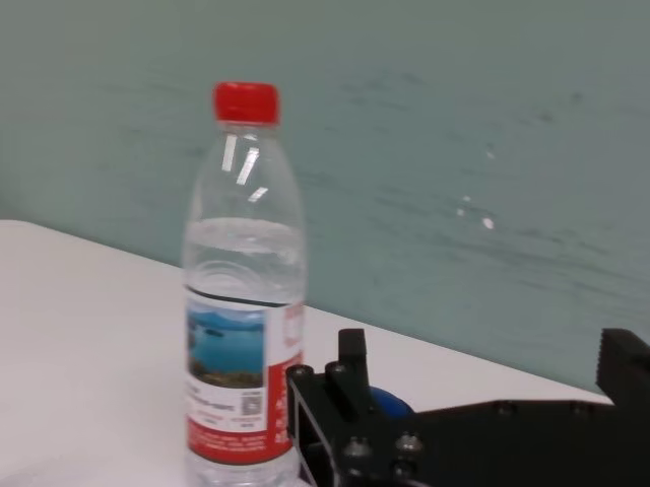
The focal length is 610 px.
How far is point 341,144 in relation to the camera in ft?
1.98

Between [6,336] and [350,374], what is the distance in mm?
487

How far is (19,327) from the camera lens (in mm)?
556

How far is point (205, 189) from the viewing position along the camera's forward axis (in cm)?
30.1

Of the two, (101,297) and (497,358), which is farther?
(101,297)

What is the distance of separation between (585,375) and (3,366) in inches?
18.47

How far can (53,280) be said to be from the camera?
26.87 inches

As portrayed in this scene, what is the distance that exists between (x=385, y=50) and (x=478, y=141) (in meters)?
0.12

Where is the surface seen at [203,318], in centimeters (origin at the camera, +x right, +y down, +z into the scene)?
(-6.4, 3.3, 30.3)

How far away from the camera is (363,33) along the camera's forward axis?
0.57 metres

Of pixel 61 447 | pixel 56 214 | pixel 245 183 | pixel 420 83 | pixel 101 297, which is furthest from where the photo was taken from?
pixel 56 214

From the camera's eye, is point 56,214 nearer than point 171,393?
No

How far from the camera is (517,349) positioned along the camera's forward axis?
1.795 ft

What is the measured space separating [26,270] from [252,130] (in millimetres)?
526

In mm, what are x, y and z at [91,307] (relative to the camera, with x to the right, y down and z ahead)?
(-240, 55, 613)

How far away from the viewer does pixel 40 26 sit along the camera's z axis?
2.688ft

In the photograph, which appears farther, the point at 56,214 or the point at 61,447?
the point at 56,214

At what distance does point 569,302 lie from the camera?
0.52 meters

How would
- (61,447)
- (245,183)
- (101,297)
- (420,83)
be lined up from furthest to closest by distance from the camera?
(101,297) > (420,83) > (61,447) > (245,183)

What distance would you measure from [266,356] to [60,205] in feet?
2.22

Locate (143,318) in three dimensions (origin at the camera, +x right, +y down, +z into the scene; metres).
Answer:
(-0.185, 0.064, 0.598)

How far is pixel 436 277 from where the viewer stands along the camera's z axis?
1.891ft

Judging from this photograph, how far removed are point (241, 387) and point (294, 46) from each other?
1.340 ft
